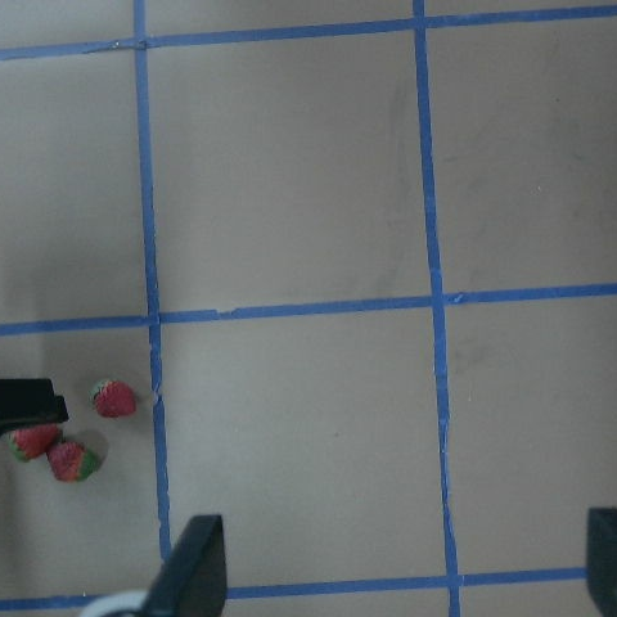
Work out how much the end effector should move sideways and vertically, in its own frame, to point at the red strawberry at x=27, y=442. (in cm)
Left: 28.2 centimetres, then down: 8.3 centimetres
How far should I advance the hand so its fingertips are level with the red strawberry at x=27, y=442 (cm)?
31.2 centimetres
